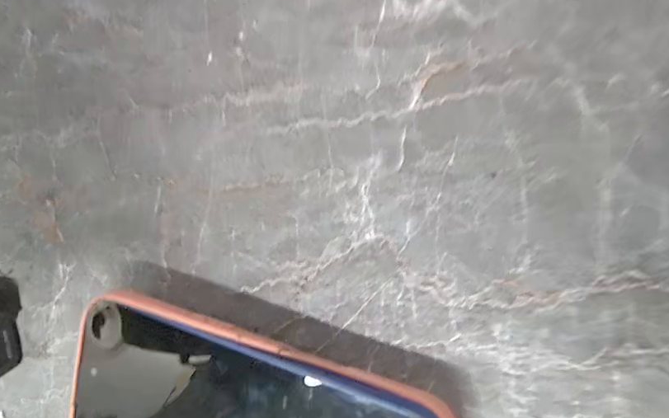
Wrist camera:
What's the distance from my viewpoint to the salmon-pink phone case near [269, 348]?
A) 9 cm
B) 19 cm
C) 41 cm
B) 19 cm
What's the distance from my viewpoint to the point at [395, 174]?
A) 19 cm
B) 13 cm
A) 19 cm
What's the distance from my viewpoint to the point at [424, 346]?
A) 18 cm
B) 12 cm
A) 18 cm
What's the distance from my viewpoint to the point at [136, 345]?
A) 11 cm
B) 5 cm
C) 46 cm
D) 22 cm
D) 22 cm
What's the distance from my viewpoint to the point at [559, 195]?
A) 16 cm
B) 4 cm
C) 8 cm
A) 16 cm
